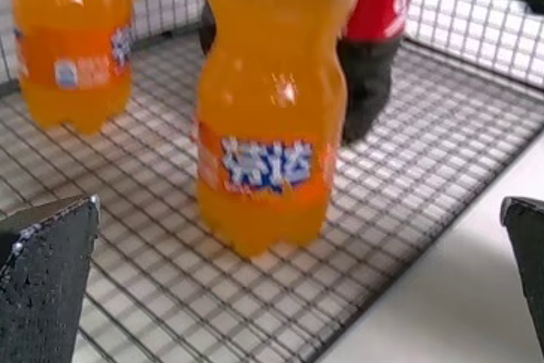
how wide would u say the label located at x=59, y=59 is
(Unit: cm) 3.2 centimetres
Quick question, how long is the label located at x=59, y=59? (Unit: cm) 5.9 centimetres
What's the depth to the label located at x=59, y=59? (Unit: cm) 31.3 centimetres
